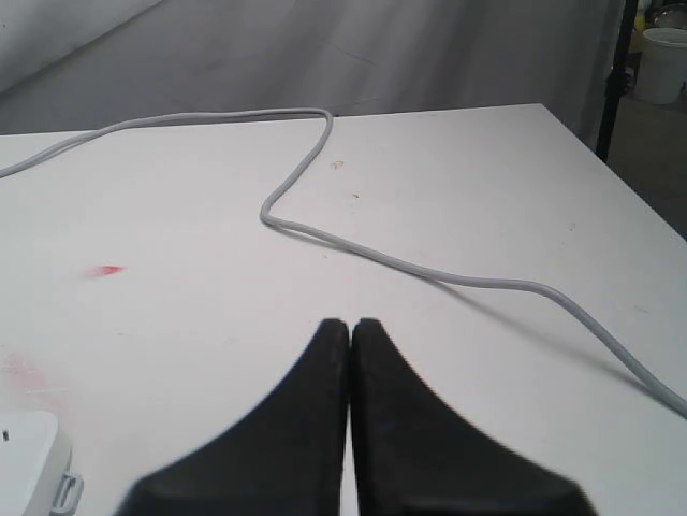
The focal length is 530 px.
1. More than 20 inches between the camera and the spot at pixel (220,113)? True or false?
true
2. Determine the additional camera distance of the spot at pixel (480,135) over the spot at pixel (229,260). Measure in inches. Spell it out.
seven inches
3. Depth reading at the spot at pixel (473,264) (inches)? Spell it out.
seventeen inches
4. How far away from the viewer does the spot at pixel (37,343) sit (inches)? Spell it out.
fourteen inches
